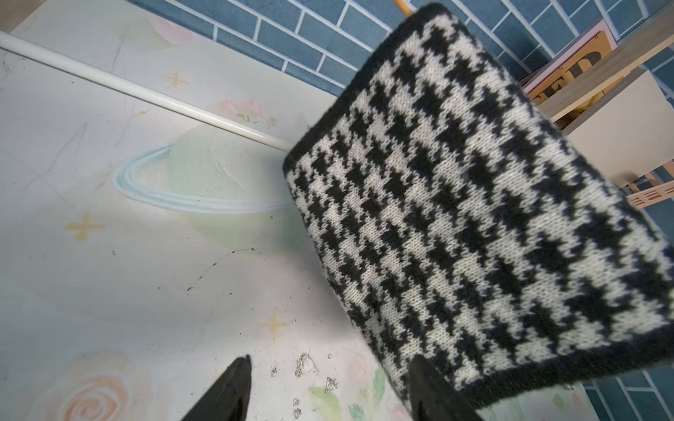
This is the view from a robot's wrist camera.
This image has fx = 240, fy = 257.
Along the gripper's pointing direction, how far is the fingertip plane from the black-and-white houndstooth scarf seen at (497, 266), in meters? 0.060
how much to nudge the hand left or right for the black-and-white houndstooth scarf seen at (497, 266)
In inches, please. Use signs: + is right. +4.2
